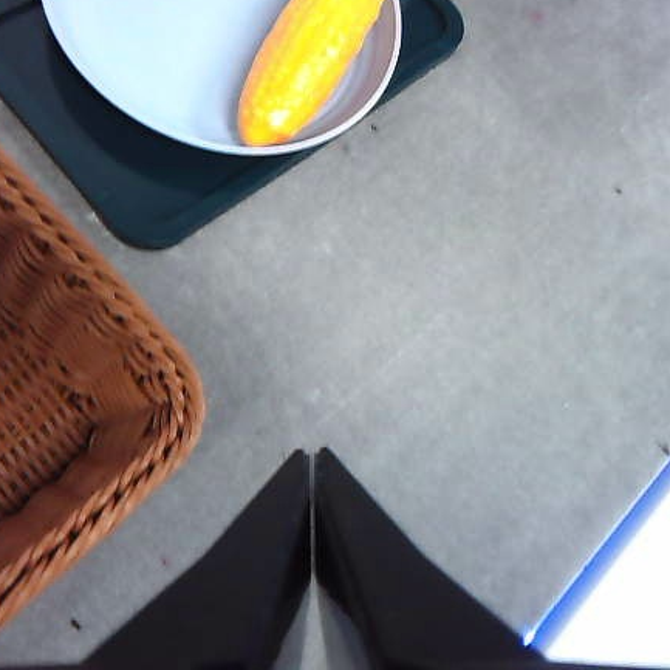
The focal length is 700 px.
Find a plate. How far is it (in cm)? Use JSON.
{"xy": [163, 16], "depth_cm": 41.2}
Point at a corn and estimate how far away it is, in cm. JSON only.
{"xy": [310, 47], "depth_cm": 38.3}
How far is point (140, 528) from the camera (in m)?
0.322
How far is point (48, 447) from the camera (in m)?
0.312
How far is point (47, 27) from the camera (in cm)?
39.3
